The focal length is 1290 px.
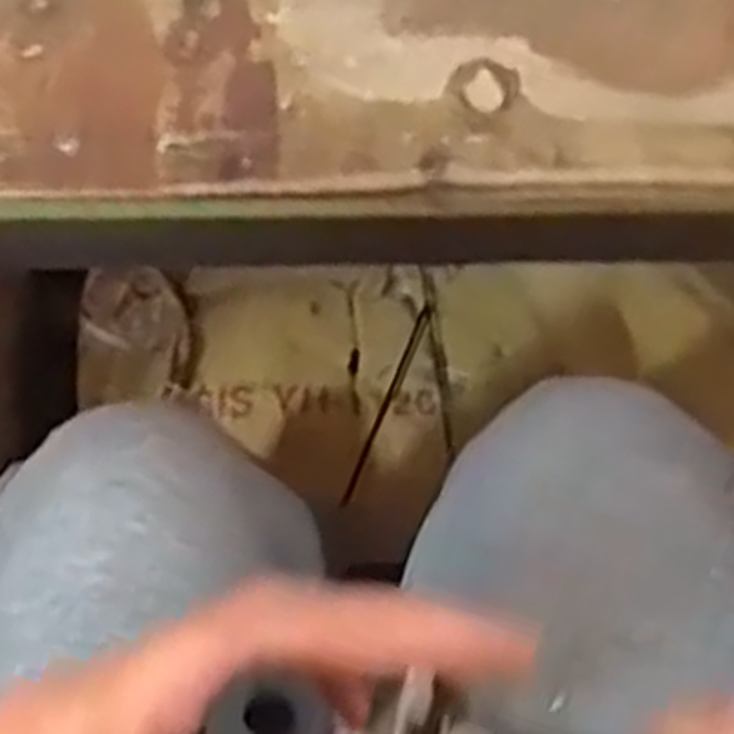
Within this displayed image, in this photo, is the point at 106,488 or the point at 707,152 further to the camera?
the point at 106,488

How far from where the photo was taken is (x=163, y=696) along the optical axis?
0.212m

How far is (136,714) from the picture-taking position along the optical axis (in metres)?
0.212

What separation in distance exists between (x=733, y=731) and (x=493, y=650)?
0.045m

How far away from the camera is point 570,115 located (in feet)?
1.450

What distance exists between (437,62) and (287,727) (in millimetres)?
303

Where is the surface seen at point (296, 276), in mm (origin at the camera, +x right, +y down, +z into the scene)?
(-67, -87, 1237)

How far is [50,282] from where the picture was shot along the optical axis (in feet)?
4.310

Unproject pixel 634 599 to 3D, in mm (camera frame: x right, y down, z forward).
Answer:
(88, 77, 425)

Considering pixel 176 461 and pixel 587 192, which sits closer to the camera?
pixel 587 192

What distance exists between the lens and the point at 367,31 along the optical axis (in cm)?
46.4

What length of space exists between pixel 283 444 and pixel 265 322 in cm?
13.7

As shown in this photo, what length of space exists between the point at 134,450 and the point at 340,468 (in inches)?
25.74

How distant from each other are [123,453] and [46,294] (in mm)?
866

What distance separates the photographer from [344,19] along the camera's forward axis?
1.530 ft

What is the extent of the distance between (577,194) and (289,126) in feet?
0.336

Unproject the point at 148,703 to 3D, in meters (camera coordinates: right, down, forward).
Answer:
(-0.035, 0.055, 0.212)

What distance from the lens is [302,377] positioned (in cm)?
119.2

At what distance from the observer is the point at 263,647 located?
212mm

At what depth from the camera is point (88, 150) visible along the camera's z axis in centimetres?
44.7
